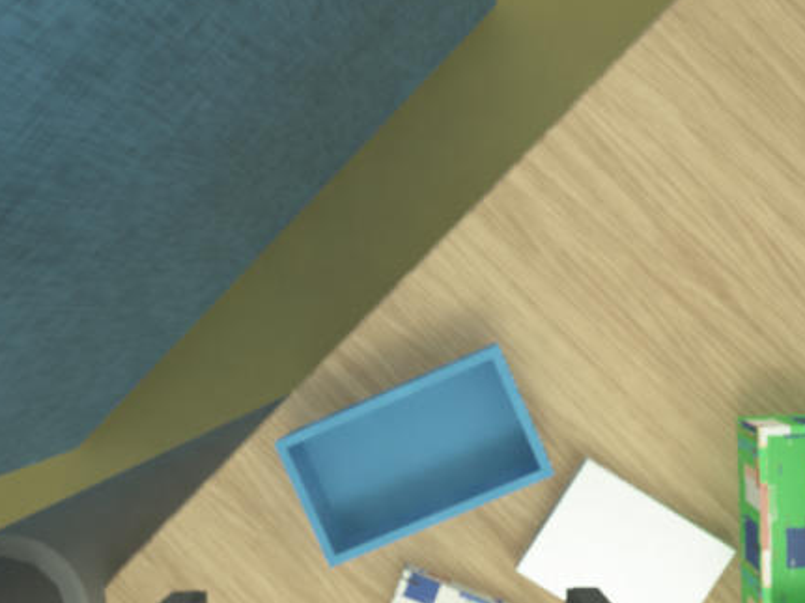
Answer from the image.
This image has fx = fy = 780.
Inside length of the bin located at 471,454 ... 110 millimetres
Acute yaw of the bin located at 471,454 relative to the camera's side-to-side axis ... 24°
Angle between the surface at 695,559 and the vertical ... 90°
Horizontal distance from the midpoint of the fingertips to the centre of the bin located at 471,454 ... 19 millimetres
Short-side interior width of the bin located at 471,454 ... 59 millimetres
